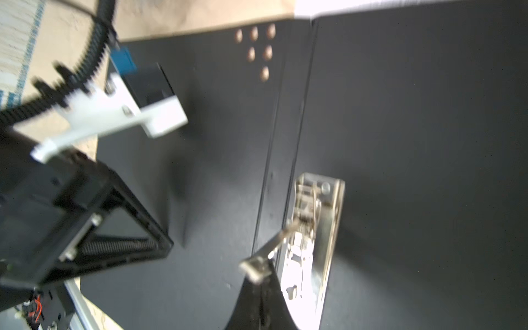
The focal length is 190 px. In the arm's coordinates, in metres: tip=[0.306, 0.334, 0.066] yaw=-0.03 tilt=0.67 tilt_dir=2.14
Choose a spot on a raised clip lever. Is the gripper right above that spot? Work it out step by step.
Raised clip lever: at (257, 268)
Going straight down, the gripper lands at: (284, 242)
Gap right in the image: about 0.005 m (as if seen from straight overhead; perspective puts the point's pixel left of the landing spot)
Gap up in the image: about 0.006 m (as if seen from straight overhead; perspective puts the point's pixel below the landing spot)
Image right, in the arm's axes = (cos(yaw), sin(yaw)) = (cos(-0.03), sin(-0.03)) = (1.000, -0.030)
Image up, in the arm's axes = (-sin(yaw), cos(yaw)) = (0.030, 1.000)
Move = gap right * image right + gap up * image up = 0.005 * (1.000, -0.030) + 0.006 * (0.030, 1.000) = (0.005, 0.006) m
Target = tip + move = (0.306, 0.334) + (0.005, 0.006) = (0.311, 0.340) m
Distance to move = sqrt(0.005^2 + 0.006^2) = 0.008 m
Lined up (within 0.02 m)? 0.008 < 0.02, so yes
